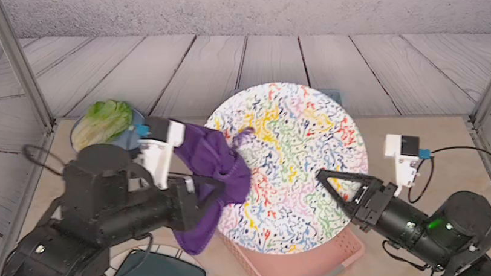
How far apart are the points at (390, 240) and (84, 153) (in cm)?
41.0
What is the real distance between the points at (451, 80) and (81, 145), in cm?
95.1
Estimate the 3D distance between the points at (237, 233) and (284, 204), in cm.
7.9
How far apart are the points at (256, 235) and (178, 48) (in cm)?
61.4
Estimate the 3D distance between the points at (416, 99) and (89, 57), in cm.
86.0
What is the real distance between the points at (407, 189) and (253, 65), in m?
0.61
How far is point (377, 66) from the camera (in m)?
1.15
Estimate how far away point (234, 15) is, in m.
1.04
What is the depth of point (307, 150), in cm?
67.2
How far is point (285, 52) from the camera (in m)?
1.11
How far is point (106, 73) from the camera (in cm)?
116.5
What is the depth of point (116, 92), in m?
1.20
